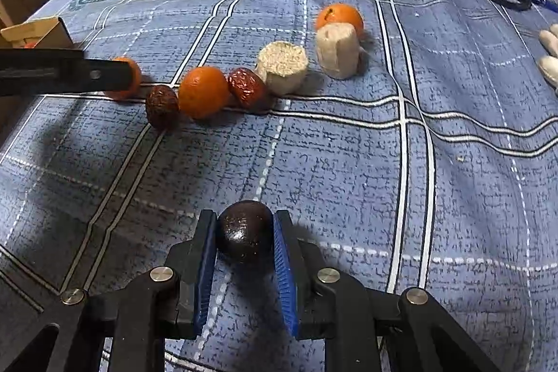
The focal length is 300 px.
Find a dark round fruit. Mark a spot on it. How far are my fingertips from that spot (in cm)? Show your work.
Where the fingertips would meet: at (242, 223), depth: about 12.9 cm
Dark round fruit: at (244, 225), depth: about 10.9 cm
Ahead = object depth - fingertip depth = 10.9 - 12.9 = -2.0 cm
Right of the fingertips: about 0.0 cm
Down from the fingertips: about -0.5 cm
Distance = sqrt(ahead^2 + right^2 + down^2) = sqrt((-2.0)^2 + 0.0^2 + (-0.5)^2) = 2.1 cm
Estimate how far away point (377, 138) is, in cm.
14.5
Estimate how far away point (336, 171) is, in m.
0.139
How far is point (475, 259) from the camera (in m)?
0.094
